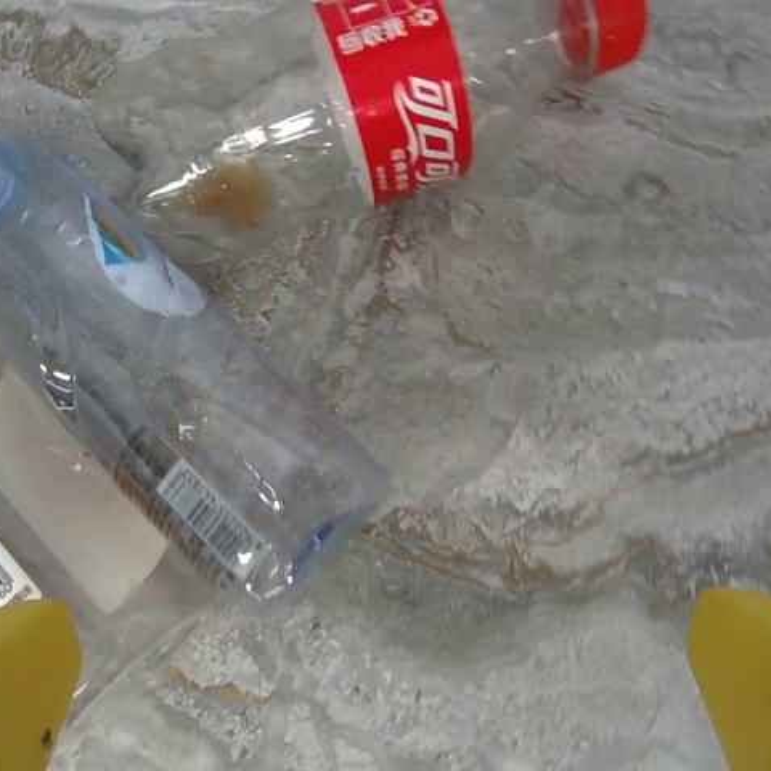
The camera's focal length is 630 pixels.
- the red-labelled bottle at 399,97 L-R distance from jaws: Right 5mm
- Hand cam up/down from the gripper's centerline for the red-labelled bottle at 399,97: Up
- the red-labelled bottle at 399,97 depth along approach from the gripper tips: 111mm
